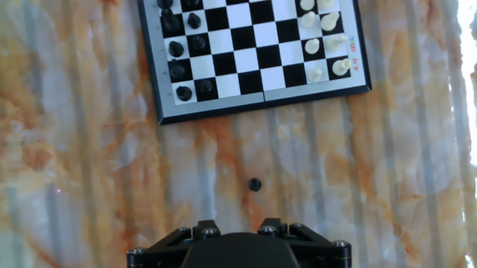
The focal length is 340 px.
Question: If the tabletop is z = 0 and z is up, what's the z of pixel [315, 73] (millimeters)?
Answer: 31 mm.

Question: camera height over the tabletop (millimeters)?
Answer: 354 mm.

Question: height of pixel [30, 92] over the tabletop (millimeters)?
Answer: 0 mm.

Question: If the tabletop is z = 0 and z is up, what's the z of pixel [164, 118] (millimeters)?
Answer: 16 mm.

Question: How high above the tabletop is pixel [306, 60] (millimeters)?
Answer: 16 mm.

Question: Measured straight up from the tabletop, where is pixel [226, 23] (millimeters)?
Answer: 15 mm.

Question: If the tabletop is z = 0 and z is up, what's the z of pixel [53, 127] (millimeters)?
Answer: 0 mm.

